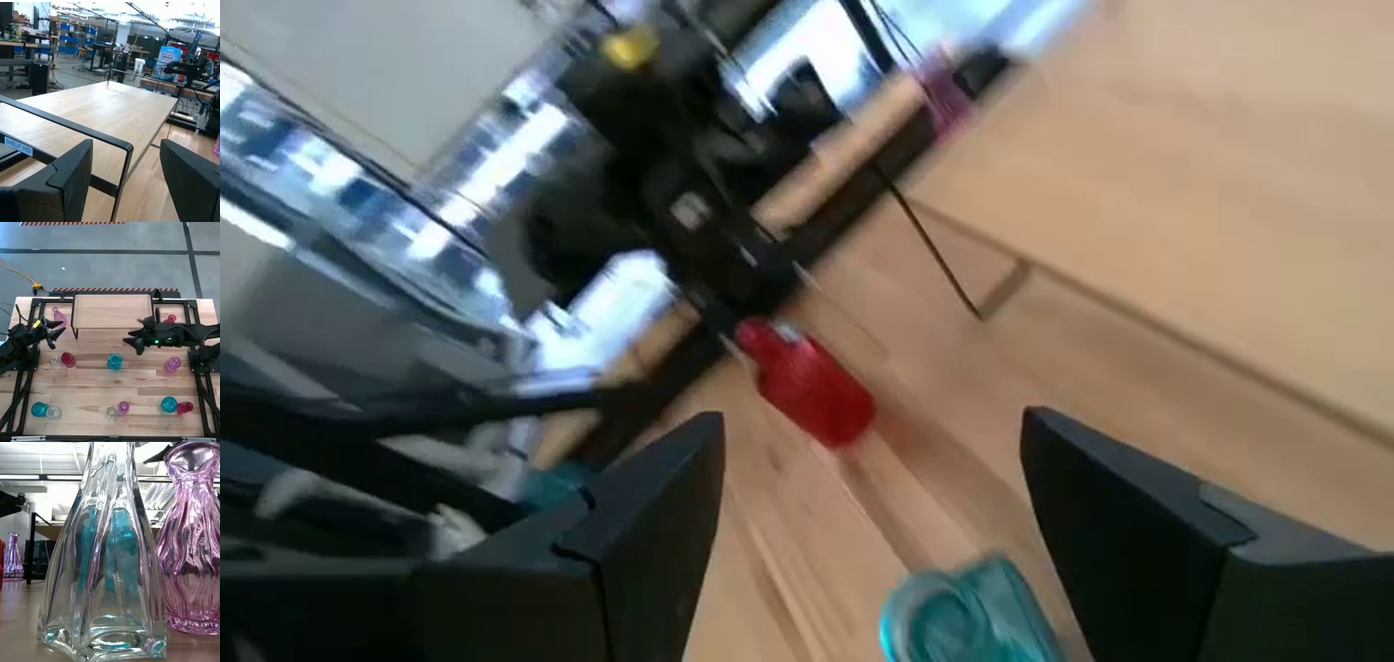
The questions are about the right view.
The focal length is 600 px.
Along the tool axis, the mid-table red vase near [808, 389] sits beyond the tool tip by 29.8 cm.
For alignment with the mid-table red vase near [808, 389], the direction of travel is left.
